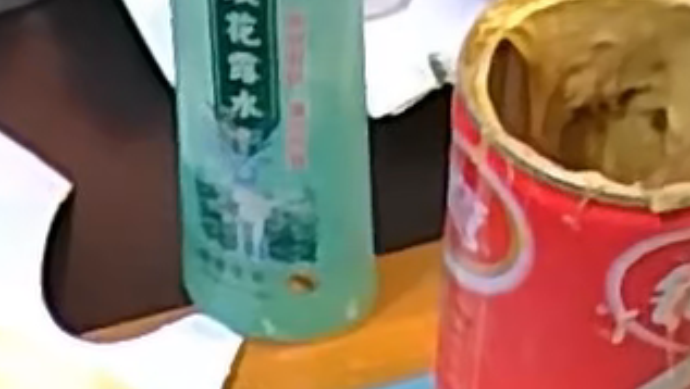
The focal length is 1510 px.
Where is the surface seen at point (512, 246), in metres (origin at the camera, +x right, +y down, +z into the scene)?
(0.030, 0.009, 0.270)

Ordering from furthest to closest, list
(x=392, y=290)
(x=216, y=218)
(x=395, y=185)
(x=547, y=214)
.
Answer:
(x=395, y=185)
(x=392, y=290)
(x=216, y=218)
(x=547, y=214)

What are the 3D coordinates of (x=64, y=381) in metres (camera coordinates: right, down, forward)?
(-0.067, 0.045, 0.363)

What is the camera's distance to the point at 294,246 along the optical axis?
1.177 ft

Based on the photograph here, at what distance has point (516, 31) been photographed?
0.287m

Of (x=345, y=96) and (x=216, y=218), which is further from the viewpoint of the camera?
(x=345, y=96)

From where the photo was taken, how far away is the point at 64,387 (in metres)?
0.362

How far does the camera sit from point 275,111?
33.0 centimetres

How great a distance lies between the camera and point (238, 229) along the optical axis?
35.7cm

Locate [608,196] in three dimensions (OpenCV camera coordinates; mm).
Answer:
(44, 0, 250)

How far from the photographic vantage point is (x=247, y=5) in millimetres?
311

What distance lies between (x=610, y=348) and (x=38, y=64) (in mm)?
247

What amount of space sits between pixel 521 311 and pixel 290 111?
0.077 meters

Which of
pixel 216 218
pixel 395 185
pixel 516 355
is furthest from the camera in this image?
pixel 395 185

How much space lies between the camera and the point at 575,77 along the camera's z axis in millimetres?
305

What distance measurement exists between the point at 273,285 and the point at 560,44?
0.108 meters

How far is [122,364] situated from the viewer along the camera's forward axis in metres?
0.367

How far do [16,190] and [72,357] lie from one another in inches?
2.62

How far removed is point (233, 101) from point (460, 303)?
73 millimetres

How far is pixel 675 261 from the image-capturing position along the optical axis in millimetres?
258

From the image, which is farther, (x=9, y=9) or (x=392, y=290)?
(x=9, y=9)
